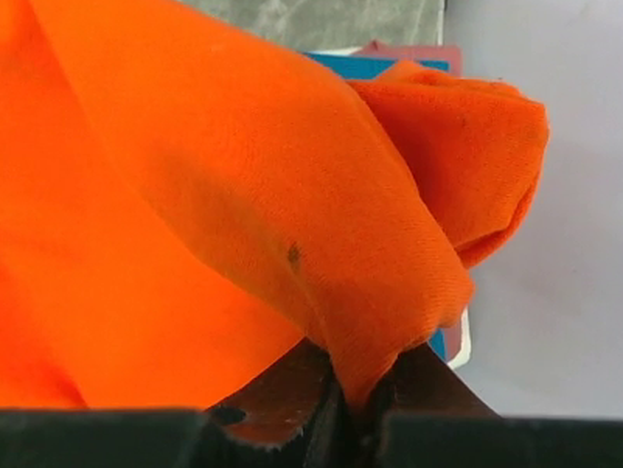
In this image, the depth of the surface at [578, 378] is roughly 354mm.
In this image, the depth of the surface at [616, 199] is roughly 330mm.
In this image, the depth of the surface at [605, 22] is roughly 336mm.
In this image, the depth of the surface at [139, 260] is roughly 174mm.
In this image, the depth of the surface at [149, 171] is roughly 137mm.
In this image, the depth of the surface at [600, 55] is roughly 338mm.
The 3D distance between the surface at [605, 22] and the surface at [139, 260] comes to 301mm.
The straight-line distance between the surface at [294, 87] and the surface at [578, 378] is 311mm.
